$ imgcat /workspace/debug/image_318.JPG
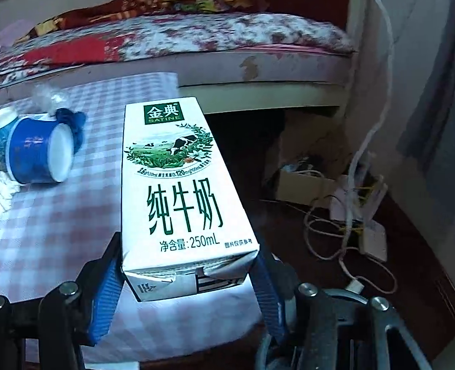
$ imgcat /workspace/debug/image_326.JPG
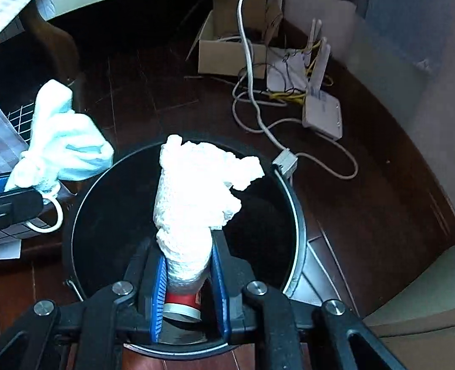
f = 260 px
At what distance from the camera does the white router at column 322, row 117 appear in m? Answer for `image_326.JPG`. 0.606
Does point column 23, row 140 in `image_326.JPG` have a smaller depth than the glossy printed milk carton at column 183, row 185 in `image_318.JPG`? no
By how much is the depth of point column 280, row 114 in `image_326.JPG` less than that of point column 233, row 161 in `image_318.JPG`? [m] 0.376
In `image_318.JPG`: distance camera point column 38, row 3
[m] 1.195
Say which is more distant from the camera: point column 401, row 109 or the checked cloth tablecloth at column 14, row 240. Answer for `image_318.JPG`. point column 401, row 109
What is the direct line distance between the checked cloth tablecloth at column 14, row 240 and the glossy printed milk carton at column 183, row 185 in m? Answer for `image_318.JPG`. 0.208
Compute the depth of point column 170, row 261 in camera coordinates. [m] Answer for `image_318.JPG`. 0.089
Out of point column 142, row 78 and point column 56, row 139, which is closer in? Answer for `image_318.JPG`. point column 56, row 139
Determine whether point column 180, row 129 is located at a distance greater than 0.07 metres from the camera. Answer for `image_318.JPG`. yes
